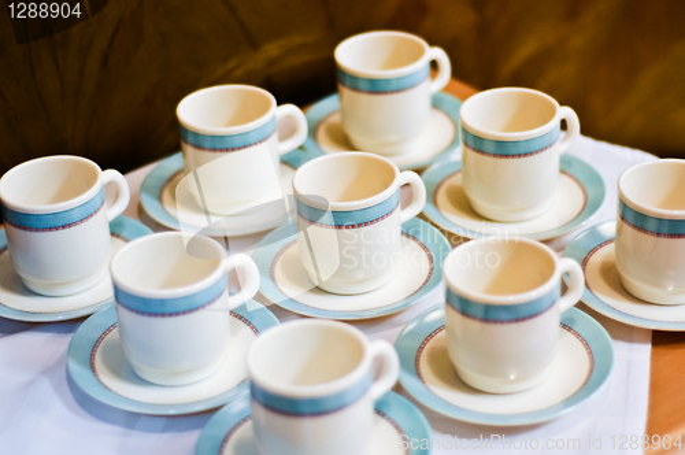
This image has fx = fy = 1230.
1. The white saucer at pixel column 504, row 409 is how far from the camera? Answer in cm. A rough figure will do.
~78 cm
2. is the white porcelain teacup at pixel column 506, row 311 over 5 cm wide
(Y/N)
Y
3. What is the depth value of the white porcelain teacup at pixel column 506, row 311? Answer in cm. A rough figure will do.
~75 cm
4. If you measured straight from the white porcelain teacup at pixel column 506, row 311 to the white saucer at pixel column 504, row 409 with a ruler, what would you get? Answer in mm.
~70 mm
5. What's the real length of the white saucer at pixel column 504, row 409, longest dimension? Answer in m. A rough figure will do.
~0.14 m
